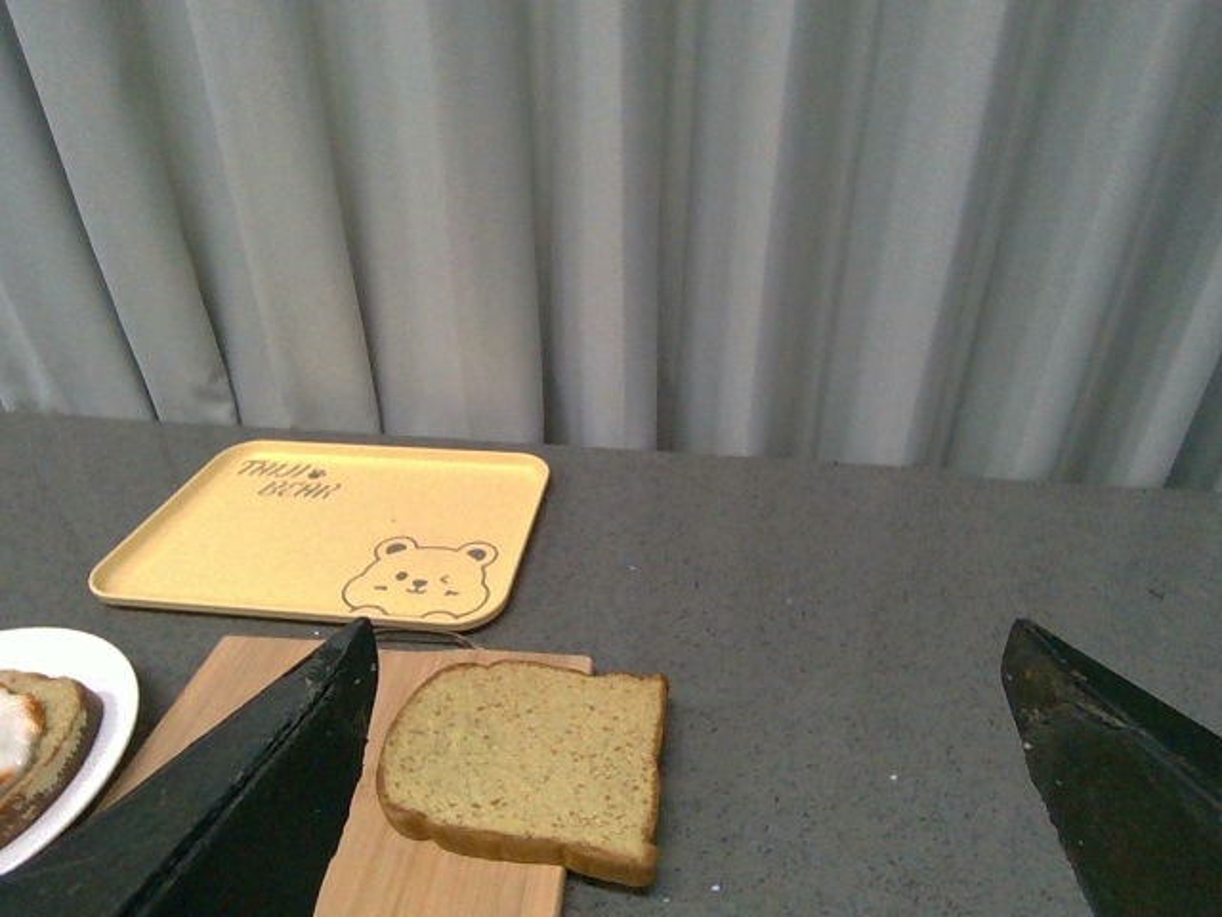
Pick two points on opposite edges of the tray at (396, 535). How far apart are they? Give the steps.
True span ≈ 31.0 cm
Edges: (143, 524), (526, 544)
Apparent span = √((526 − 143)² + (544 − 524)²) = 384 px
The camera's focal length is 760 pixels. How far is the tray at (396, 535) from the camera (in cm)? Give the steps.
Distance from the camera = focal length × true span / apparent span = 760 × 31.0 / 384 = 61.4 cm
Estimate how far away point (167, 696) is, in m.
0.464
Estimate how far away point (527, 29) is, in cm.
57.7
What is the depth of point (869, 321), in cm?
66.5
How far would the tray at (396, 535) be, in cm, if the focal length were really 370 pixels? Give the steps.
Distance from the camera = focal length × true span / apparent span = 370 × 31.0 / 384 = 29.9 cm
